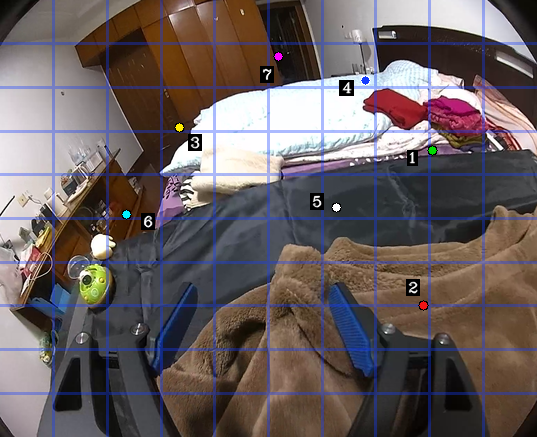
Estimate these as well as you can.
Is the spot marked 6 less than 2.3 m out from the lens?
yes
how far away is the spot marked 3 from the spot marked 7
The distance separating the spot marked 7 and the spot marked 3 is roughly 2.37 m.
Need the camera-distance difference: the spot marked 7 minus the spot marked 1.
Along the viewing axis, the spot marked 7 lies beyond the spot marked 1 by 2.69 m.
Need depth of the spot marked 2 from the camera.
The camera sees the spot marked 2 at a depth of 0.12 m.
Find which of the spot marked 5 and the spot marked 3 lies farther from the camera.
Between the spot marked 5 and the spot marked 3, the one lying at greater depth is the spot marked 3.
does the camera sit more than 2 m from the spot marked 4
no
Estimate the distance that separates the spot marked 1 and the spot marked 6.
The distance from the spot marked 1 to the spot marked 6 is 2.27 m.
